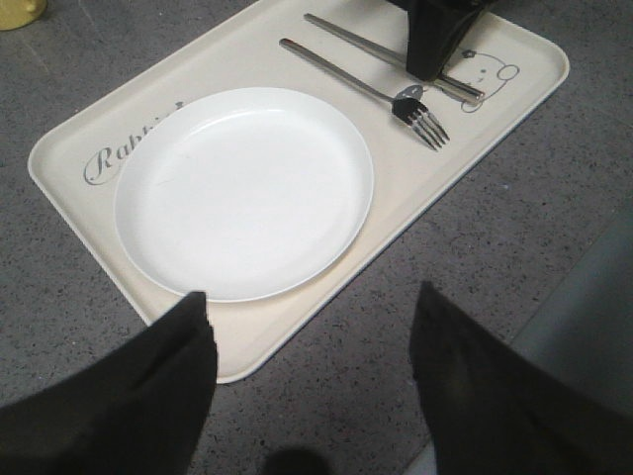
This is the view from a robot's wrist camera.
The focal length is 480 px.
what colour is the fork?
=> silver
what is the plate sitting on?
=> the plate is sitting on a cream tray.
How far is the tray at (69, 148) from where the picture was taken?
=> 39.8 centimeters
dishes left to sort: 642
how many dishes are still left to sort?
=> 642 dishes
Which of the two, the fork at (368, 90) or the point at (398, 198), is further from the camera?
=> the fork at (368, 90)
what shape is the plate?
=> the plate is round.
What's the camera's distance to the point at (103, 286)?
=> 33.1 centimeters
